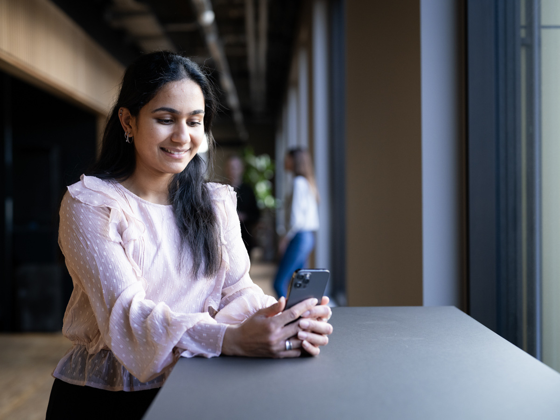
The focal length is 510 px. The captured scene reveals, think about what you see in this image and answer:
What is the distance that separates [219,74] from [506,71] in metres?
7.22

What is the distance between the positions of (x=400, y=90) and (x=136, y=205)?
1.23 metres

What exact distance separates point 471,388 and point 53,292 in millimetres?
4909

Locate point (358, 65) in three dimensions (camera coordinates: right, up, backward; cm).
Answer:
(43, 80, -282)

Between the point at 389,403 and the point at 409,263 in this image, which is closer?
the point at 389,403

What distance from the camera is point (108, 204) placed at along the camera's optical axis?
1.32 m

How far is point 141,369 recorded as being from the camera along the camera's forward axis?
116cm

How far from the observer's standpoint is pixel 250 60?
27.4 feet

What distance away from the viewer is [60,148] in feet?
17.9

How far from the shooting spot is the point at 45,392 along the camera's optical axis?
3385 millimetres

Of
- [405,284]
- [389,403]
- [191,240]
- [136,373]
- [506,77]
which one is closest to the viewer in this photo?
[389,403]

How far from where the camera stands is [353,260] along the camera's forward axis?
3.08 m

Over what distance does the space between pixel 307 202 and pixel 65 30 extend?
2.62m

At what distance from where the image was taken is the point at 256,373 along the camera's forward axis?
1013 mm

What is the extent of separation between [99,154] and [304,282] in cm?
84

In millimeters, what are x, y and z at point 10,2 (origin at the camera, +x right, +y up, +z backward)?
(-1811, 1392, -3418)

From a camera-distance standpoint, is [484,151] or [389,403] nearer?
[389,403]

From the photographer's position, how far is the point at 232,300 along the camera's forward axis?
4.86ft

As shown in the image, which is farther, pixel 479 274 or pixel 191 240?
pixel 479 274

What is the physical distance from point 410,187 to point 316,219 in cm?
279

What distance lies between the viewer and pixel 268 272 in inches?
365

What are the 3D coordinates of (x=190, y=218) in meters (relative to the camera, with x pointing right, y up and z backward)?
(-0.27, -0.02, -1.51)

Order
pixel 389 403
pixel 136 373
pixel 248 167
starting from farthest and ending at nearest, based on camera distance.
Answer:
1. pixel 248 167
2. pixel 136 373
3. pixel 389 403
